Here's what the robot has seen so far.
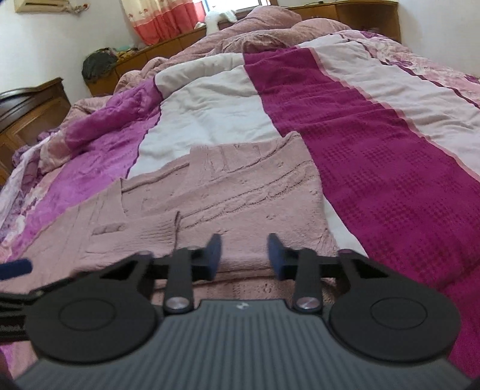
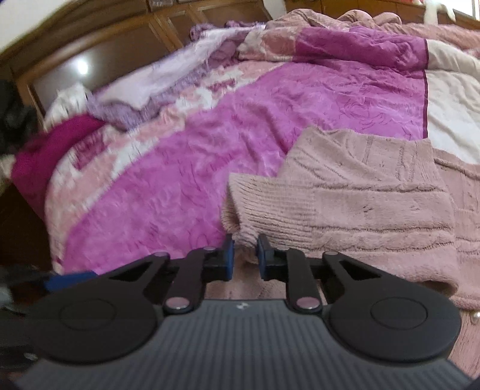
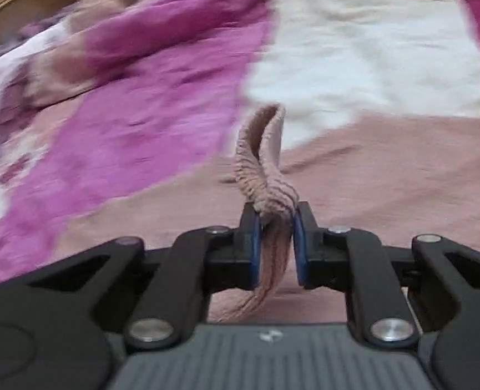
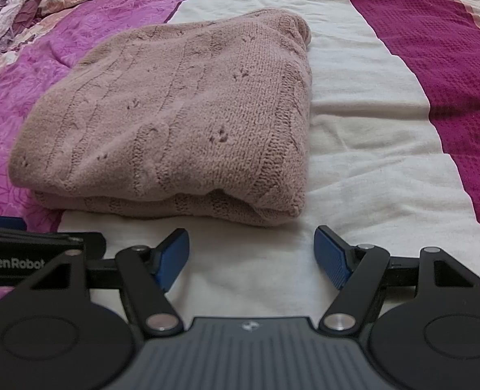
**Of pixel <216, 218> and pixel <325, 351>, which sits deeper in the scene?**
I think pixel <216, 218>.

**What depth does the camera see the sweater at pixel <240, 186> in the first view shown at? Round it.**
Approximately 10 in.

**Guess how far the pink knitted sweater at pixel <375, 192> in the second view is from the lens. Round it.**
Roughly 7 in from the viewpoint.

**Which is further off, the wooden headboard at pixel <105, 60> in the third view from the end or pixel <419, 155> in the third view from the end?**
The wooden headboard at pixel <105, 60> in the third view from the end.

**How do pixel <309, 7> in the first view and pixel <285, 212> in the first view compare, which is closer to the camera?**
Pretty sure it's pixel <285, 212> in the first view.

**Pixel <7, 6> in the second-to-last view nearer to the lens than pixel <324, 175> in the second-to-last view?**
Nope

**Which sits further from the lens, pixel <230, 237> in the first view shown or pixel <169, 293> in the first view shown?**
Pixel <230, 237> in the first view shown sits farther back.

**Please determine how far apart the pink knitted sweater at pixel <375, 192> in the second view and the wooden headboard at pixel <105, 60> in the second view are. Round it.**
Estimated: 43 in.

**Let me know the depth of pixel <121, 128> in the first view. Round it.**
Roughly 24 in.

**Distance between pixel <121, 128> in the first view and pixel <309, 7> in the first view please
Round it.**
Around 87 in.

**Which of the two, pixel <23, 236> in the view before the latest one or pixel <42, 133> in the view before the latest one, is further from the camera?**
Pixel <42, 133> in the view before the latest one is the farther one.

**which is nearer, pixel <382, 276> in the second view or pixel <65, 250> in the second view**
Pixel <382, 276> in the second view is closest.

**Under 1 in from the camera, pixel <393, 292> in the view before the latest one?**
Nope

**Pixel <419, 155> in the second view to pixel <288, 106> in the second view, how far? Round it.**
It's about 10 in.

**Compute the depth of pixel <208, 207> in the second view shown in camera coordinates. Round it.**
I'd estimate 10 in.

